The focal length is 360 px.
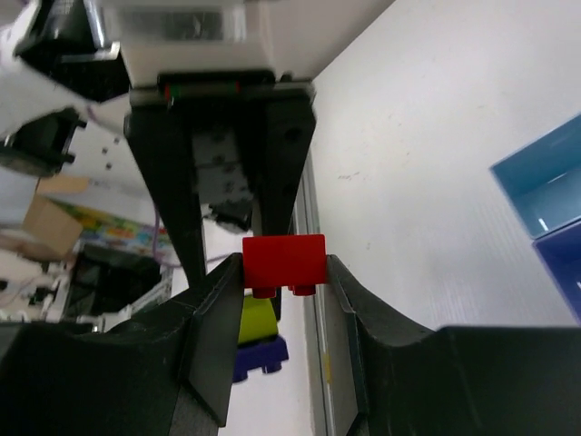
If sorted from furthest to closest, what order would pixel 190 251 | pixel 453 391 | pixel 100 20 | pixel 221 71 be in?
pixel 190 251 > pixel 221 71 > pixel 100 20 > pixel 453 391

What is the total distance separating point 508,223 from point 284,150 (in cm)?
28.3

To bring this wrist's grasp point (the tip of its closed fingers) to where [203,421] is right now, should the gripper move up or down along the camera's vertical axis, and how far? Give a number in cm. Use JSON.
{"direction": "down", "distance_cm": 3.1}

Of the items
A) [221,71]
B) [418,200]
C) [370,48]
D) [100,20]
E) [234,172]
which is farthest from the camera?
[370,48]

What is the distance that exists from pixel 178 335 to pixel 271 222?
118 mm

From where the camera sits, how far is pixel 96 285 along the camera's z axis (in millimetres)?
2136

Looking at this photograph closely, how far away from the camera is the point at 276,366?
0.160 meters

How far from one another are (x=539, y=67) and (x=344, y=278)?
0.389 metres

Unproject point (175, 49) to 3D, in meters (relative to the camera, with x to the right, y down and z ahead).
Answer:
(-0.048, -0.064, 0.137)

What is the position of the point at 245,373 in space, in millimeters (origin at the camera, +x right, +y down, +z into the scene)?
(-23, 70, 156)

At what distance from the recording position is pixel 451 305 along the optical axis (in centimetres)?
36.4

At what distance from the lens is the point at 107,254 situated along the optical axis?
7.317ft

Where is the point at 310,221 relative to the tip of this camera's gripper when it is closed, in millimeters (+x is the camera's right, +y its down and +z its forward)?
(26, -10, 429)

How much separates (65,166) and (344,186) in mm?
385

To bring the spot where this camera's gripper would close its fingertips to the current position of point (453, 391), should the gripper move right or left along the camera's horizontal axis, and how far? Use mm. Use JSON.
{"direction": "right", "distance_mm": 20}

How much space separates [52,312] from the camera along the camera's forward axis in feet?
8.527

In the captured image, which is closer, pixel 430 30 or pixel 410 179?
pixel 410 179

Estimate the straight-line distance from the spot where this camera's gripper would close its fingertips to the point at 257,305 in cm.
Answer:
4.4

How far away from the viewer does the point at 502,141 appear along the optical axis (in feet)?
1.229

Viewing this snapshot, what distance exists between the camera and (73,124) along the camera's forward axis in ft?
1.438

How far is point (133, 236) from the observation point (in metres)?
0.894

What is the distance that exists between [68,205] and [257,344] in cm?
75.7

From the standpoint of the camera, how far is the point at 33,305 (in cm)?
272.8

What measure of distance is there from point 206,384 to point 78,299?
2554 millimetres

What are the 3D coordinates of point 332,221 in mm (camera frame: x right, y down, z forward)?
(52, 9, 541)

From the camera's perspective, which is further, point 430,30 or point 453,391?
point 430,30

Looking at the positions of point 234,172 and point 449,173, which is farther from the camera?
point 449,173
